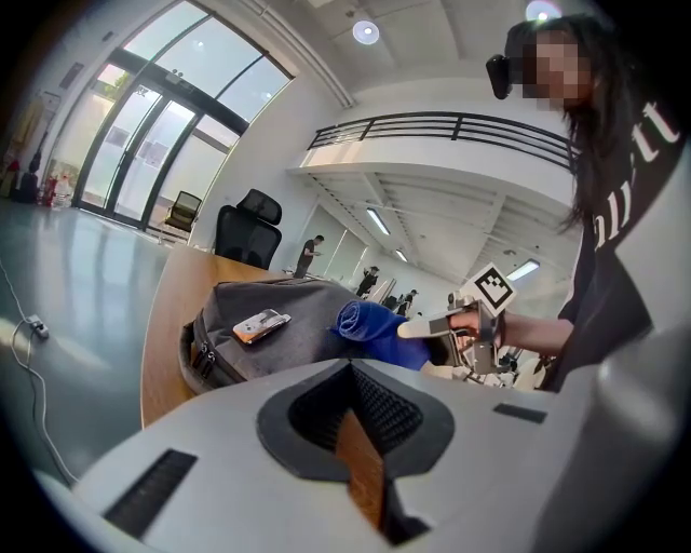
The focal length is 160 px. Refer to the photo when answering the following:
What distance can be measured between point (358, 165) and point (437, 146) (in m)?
1.09

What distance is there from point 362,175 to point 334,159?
0.54 m

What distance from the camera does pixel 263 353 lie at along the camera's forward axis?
179 mm

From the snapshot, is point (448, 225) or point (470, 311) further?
point (448, 225)

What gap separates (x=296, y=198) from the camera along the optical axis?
3620 millimetres

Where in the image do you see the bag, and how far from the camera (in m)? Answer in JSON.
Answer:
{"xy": [270, 324], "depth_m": 0.218}

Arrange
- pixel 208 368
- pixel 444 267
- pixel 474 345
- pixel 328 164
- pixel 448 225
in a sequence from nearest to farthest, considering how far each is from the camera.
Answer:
1. pixel 208 368
2. pixel 474 345
3. pixel 328 164
4. pixel 448 225
5. pixel 444 267

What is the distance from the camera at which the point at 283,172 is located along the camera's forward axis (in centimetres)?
313.8

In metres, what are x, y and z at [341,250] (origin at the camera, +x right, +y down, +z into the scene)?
(-0.194, -0.858, 4.972)

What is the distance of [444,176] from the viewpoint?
1508 mm

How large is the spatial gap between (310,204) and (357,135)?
2.04 m

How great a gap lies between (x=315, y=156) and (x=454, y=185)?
2465 mm

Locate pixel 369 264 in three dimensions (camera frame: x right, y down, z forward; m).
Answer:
(0.714, -0.451, 5.293)

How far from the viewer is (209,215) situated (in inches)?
98.48

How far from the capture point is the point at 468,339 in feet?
0.68

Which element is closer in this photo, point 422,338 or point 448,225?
point 422,338

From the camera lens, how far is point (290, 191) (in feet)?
11.35

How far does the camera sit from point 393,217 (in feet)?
11.79
